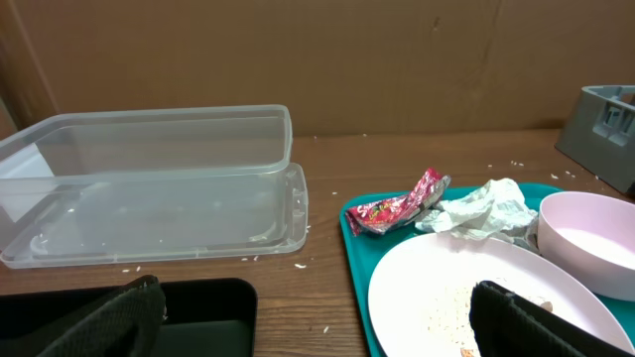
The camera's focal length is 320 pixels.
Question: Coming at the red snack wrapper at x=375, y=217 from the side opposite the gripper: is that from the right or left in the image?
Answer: right

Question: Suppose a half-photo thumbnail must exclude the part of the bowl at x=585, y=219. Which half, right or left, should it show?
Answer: left

